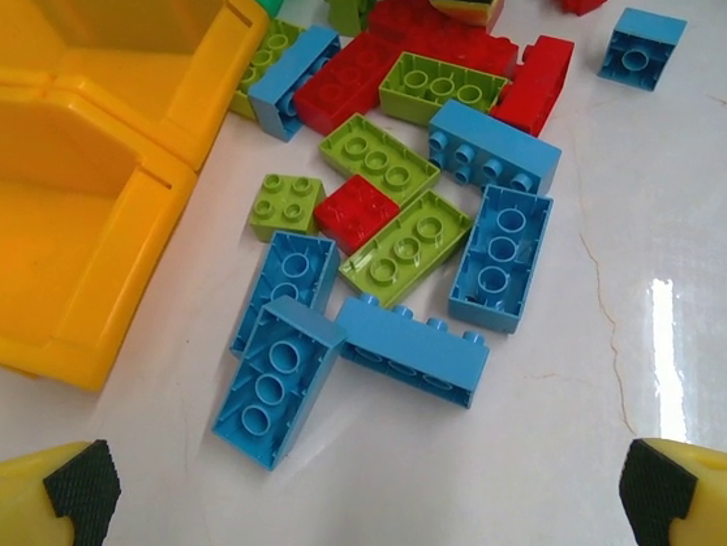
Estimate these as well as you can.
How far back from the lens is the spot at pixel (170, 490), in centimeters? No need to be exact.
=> Approximately 22 centimeters
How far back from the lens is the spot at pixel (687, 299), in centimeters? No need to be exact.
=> Approximately 23 centimeters
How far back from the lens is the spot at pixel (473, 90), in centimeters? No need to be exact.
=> Approximately 28 centimeters
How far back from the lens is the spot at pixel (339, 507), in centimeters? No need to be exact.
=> Approximately 21 centimeters
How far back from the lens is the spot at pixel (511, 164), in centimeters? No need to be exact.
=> Approximately 24 centimeters
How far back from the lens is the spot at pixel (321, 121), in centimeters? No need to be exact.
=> Approximately 29 centimeters
